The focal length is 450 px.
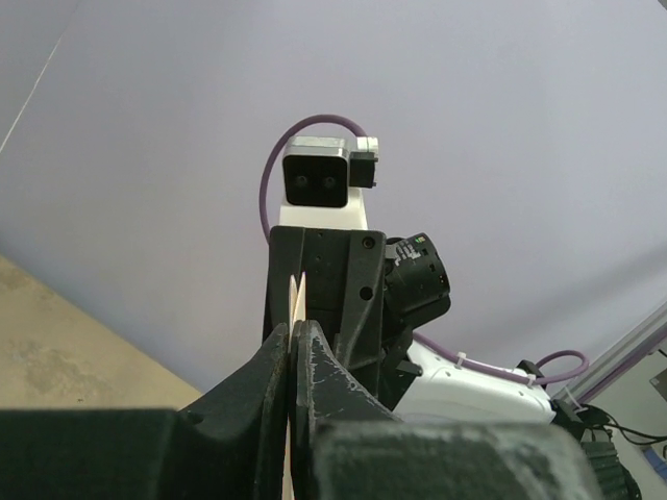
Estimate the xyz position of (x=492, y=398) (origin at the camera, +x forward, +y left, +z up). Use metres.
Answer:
(0.437, -0.155, -0.145)

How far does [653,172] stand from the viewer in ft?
2.293

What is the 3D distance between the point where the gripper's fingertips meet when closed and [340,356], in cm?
8.9

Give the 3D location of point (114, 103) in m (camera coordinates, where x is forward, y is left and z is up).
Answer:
(0.700, 0.349, 0.233)

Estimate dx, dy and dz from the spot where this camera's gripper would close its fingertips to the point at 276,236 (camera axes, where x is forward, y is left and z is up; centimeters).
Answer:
(13.0, 2.4, 3.4)

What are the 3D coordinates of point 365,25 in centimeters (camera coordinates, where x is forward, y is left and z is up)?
(65.2, -4.6, 32.6)

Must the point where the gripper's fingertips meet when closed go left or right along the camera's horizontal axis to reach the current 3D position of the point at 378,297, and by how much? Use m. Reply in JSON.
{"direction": "right", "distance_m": 0.038}

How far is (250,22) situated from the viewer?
0.658m

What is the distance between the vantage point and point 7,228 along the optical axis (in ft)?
2.510

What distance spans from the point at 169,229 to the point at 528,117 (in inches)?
23.70

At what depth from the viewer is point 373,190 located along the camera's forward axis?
28.53 inches

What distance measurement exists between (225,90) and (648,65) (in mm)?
623

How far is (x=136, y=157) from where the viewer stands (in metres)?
0.723

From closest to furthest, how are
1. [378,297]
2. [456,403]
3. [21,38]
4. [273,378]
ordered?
[273,378], [378,297], [456,403], [21,38]

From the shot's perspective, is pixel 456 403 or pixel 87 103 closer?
pixel 456 403

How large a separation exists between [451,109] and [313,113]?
21.0cm

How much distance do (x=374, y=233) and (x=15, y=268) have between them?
0.722 m

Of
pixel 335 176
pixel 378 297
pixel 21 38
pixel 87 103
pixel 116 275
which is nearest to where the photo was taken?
pixel 378 297

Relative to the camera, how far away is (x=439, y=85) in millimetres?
671

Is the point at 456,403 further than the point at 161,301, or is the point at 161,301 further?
the point at 161,301

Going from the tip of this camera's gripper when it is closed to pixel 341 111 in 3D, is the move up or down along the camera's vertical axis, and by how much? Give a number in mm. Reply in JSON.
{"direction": "up", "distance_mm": 237}

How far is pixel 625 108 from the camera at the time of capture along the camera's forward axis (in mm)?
671

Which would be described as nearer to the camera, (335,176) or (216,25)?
(335,176)

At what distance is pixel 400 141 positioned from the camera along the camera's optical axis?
698mm

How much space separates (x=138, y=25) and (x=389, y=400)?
643 millimetres

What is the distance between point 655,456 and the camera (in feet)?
8.530

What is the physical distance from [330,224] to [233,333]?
0.566 meters
